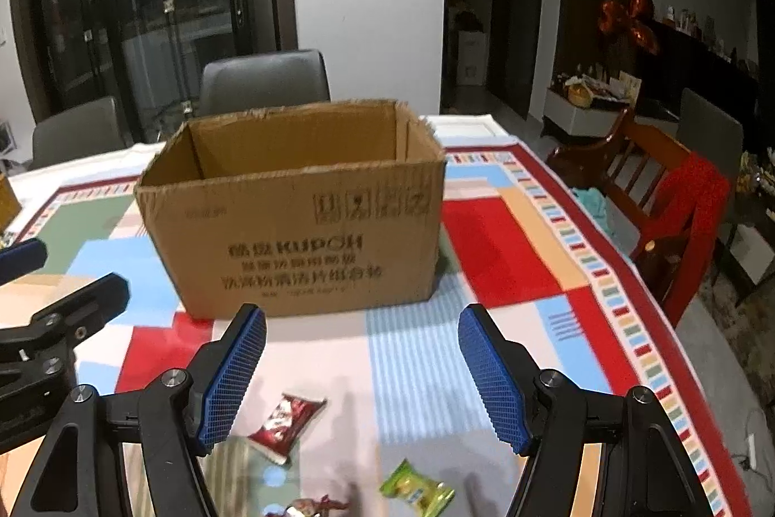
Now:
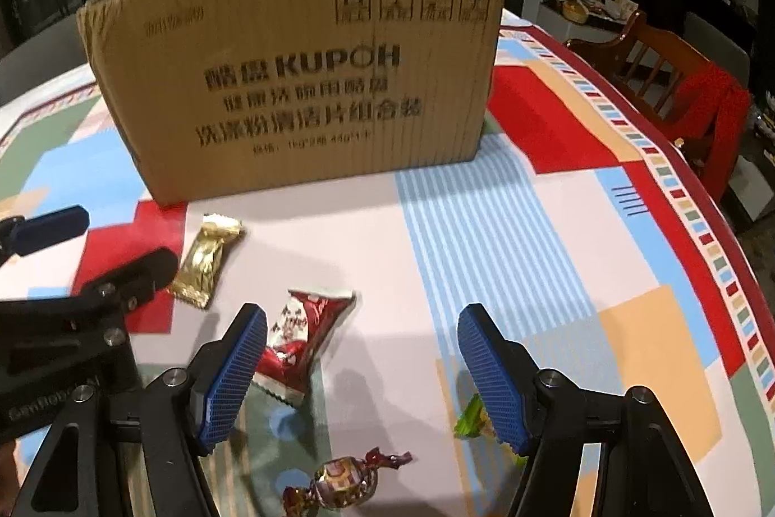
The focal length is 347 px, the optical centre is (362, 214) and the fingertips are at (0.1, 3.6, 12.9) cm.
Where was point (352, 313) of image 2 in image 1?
[323, 412]
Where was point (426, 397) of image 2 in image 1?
[367, 469]
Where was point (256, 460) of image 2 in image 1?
[251, 495]
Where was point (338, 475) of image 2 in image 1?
[301, 508]
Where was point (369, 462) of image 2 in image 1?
[322, 503]
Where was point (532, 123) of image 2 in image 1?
[490, 259]
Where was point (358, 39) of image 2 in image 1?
[332, 232]
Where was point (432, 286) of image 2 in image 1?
[381, 399]
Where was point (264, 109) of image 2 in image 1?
[269, 271]
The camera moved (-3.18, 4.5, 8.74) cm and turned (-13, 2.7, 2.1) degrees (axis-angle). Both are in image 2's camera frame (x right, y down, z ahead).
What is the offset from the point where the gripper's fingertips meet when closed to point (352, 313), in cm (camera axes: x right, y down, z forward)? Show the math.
Match in image 1: (323, 412)
Lens distortion: too large to triangulate
Depth ≈ 17.5 cm
Right of the camera = (x - centre x) × depth / focal length = (352 - 362) × 17.5 / 347 = -0.5 cm
Down from the camera = (y - centre y) × depth / focal length = (313 - 214) × 17.5 / 347 = 5.0 cm
From the fingertips = (right, down, depth) - fingertips = (-0.5, 5.0, 17.5) - (0.1, 3.6, 12.9) = (-0.6, 1.4, 4.6) cm
Between the fingers? no
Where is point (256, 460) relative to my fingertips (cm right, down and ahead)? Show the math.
Match in image 1: (251, 495)
Lens distortion: too large to triangulate
Depth ≈ 12.5 cm
Right of the camera ≈ -4.9 cm
Down from the camera ≈ 11.4 cm
From the fingertips = (right, down, depth) - fingertips = (-4.9, 11.4, 12.5) - (0.1, 3.6, 12.9) = (-5.0, 7.8, -0.4) cm
Between the fingers? no
